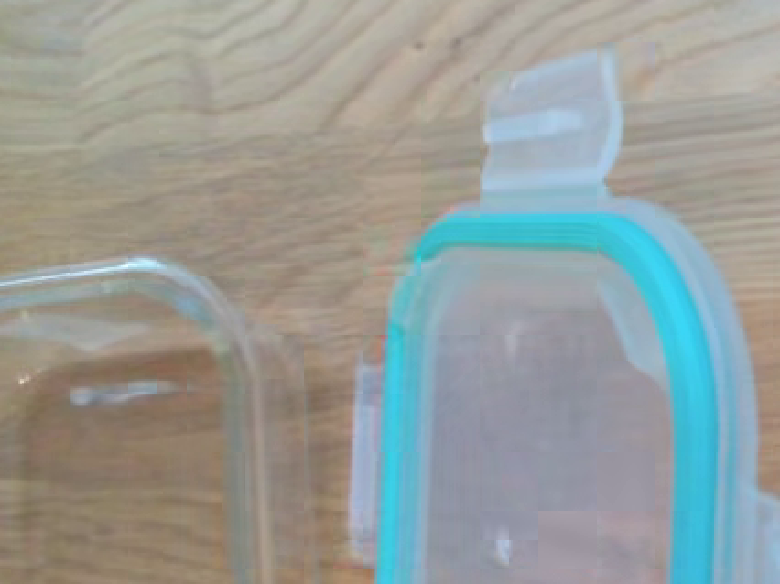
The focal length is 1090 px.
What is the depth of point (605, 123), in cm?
28.0
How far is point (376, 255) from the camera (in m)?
0.298
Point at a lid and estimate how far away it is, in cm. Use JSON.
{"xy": [522, 498], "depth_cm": 27.2}
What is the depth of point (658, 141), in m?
0.274
